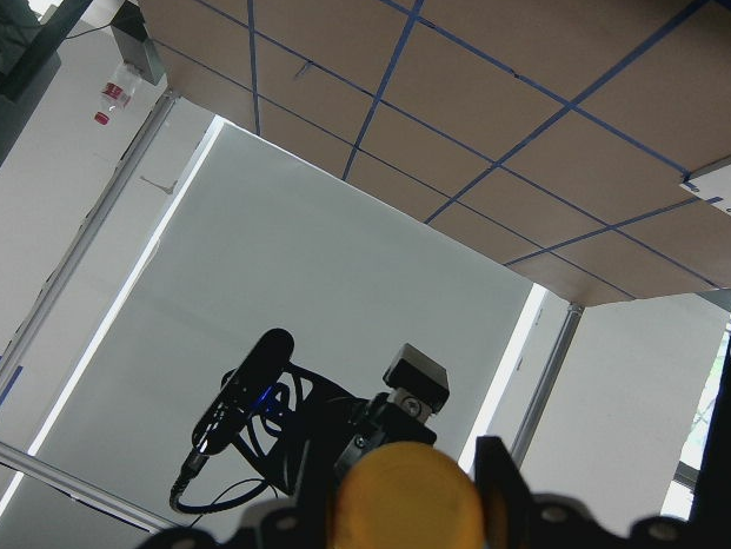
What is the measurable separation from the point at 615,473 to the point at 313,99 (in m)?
2.30

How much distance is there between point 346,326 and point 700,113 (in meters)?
1.83

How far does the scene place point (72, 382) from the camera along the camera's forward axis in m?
2.22

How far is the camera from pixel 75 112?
2.43 meters

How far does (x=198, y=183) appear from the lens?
2326 millimetres

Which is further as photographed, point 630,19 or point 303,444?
point 630,19

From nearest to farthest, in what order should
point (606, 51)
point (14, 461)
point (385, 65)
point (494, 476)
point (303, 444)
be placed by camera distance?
point (494, 476) < point (303, 444) < point (606, 51) < point (385, 65) < point (14, 461)

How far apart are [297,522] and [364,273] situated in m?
2.26

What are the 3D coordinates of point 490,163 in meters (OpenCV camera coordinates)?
(0.223, -0.199, 0.969)

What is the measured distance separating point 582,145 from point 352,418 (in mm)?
657

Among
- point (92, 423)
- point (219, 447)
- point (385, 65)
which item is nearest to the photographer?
point (219, 447)

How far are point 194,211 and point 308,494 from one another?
2328 millimetres

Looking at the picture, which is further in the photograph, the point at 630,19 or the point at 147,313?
the point at 147,313

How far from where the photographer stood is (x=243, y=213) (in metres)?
2.33

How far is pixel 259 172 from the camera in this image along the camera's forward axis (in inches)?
92.66

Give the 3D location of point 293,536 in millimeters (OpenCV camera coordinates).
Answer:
(-14, 53, 110)

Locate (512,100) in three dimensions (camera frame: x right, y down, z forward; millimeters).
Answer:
(209, -247, 770)

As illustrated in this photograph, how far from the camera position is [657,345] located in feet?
8.45

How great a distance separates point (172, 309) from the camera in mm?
2275

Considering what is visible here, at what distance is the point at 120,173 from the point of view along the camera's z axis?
4.164 feet

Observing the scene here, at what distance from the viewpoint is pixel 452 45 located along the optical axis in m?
0.71

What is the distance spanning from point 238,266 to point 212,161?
467mm
